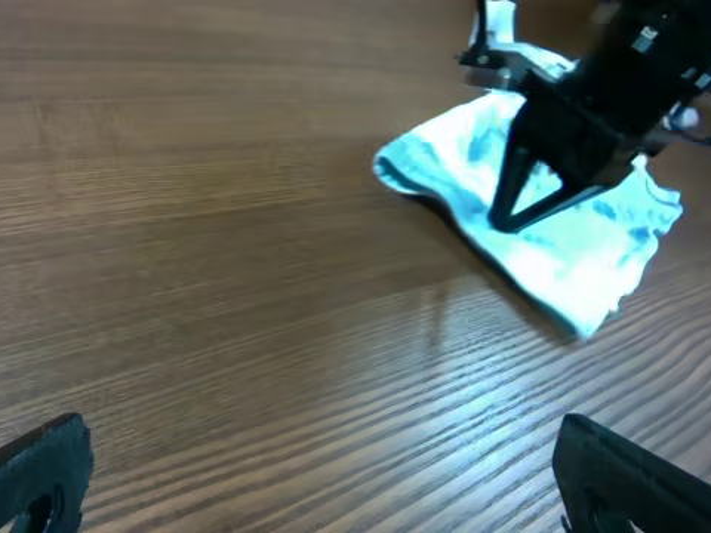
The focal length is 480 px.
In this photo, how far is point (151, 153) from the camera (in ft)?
0.910

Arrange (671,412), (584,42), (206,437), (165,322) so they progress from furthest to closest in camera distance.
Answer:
(584,42) > (671,412) > (165,322) > (206,437)

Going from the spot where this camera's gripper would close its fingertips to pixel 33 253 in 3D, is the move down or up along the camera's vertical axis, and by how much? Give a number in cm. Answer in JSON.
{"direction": "up", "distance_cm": 4.0}

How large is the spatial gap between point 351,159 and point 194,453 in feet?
0.754

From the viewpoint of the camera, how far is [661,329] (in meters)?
0.351

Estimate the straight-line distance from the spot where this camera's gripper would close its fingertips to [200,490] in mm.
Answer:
108

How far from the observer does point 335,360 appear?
9.21 inches

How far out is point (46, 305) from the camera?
197 millimetres

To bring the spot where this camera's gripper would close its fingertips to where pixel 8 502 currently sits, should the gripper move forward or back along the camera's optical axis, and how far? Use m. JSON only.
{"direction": "back", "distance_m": 0.027}

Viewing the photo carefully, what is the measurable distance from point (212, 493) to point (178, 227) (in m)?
0.135

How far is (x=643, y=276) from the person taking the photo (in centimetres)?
39.0

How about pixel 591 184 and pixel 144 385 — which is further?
pixel 591 184

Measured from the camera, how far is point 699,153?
630 millimetres

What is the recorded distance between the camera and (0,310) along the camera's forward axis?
0.189 m

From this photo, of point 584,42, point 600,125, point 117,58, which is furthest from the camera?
point 584,42

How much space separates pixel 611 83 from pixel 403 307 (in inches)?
6.50

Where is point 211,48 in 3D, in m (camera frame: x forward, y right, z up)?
(0.374, -0.115, 0.174)

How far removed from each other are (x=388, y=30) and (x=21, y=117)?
1.286ft

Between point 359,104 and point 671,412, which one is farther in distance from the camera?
point 359,104

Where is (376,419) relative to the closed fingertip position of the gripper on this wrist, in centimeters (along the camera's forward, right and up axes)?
(12.7, 1.6, -3.7)

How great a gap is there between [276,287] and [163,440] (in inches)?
3.69

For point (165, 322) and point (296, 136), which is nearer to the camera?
point (165, 322)

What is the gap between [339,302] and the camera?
0.845 feet

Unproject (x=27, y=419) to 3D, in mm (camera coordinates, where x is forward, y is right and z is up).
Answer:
(168, -121, -56)

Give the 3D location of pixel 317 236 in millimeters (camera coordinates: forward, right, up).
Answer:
(284, -23, 18)

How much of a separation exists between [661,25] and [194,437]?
29.2cm

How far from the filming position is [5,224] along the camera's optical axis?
21.3 cm
